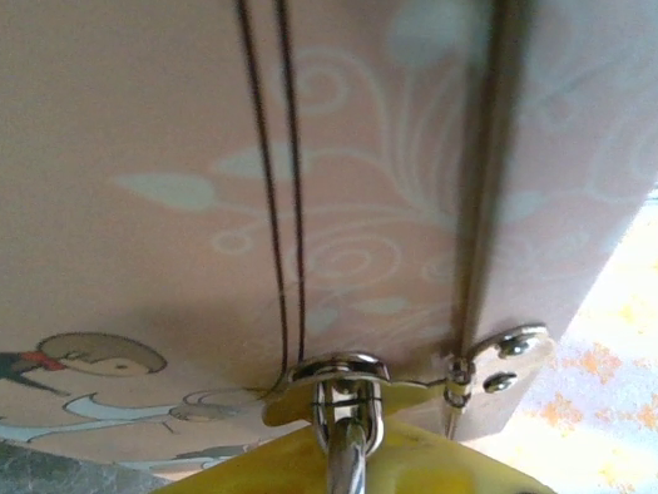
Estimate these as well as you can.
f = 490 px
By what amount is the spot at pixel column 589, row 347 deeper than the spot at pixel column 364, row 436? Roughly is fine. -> approx. 24 inches
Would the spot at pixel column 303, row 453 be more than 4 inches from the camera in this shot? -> no
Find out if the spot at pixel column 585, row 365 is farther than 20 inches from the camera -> yes
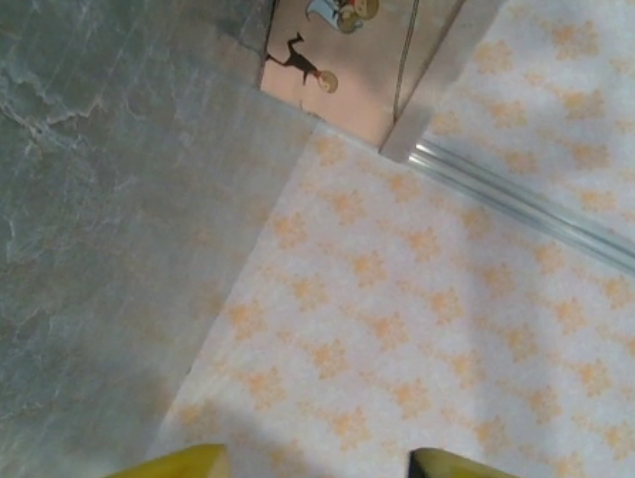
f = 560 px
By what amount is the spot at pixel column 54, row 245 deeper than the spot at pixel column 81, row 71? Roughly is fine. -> approx. 1 inch
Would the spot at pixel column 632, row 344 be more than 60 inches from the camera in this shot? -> no
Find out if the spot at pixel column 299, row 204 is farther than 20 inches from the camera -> yes
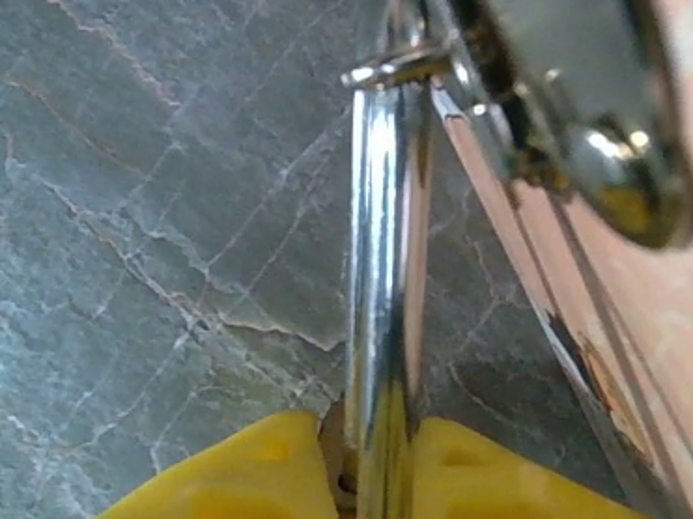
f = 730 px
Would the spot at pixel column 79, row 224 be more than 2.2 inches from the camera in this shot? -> yes
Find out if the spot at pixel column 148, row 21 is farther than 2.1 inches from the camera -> yes
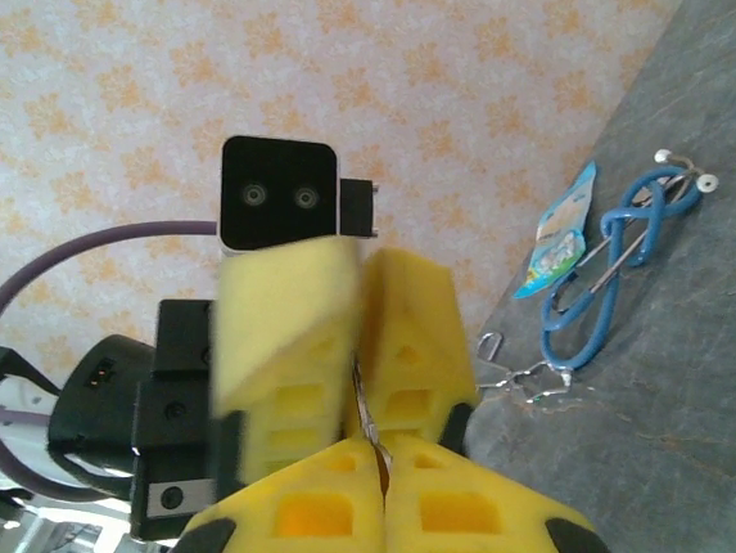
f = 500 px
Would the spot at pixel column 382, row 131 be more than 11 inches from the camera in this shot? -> yes
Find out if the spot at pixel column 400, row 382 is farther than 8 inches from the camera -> no
